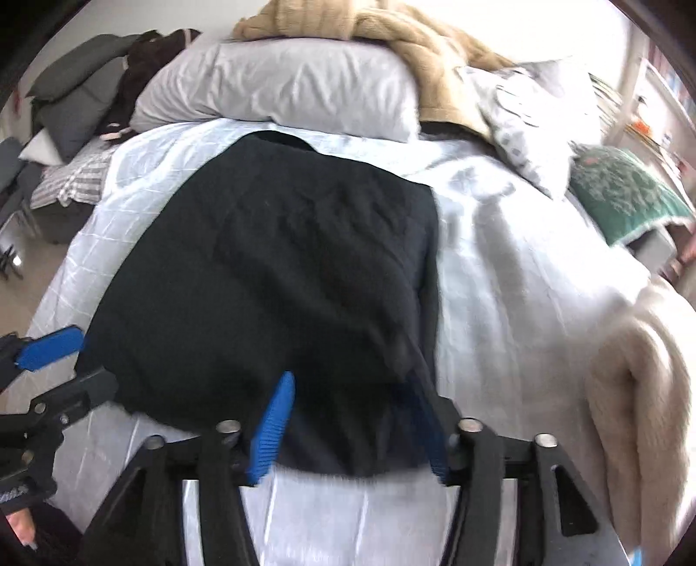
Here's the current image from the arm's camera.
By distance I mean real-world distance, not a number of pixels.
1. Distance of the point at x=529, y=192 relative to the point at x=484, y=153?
154 mm
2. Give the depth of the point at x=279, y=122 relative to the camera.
491 mm
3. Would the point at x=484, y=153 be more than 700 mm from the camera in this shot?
No
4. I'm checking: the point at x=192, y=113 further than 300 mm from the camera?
Yes
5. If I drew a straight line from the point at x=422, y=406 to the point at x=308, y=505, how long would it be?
165 mm
